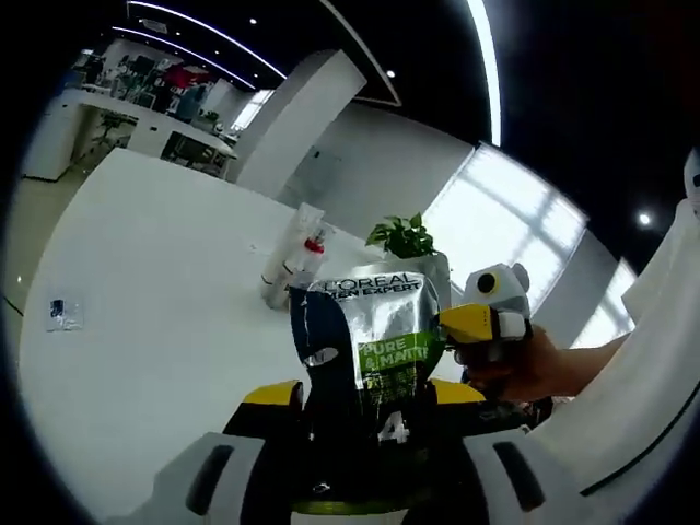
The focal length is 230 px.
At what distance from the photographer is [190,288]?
0.28m

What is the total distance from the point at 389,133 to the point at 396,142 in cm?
20.9

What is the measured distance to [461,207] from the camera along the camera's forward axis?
2428 mm

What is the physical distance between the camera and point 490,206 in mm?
2276

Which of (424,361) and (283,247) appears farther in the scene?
(283,247)

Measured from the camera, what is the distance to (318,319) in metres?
0.12

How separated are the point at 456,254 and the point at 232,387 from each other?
2556 mm

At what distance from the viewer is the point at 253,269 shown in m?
0.45

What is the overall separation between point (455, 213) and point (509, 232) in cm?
67.1

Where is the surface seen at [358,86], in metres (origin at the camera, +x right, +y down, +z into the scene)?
(-0.031, -2.464, 2.240)

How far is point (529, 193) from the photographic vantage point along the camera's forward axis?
205.6 centimetres

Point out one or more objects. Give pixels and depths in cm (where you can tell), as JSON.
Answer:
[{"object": "white table", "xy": [153, 317]}, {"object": "white sleeve", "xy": [629, 383]}, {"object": "potted plant", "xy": [403, 235], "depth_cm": 113.6}, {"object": "silver tube", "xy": [372, 339], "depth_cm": 11.4}, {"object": "small packet", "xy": [63, 315]}]

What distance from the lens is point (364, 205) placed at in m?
2.90

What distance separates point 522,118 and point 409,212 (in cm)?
185.9

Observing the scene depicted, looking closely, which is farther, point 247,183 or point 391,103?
point 391,103

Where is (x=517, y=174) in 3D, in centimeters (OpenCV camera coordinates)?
(190.4, -124.7, 211.8)

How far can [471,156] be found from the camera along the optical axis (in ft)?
7.79

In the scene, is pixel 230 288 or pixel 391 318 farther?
pixel 230 288
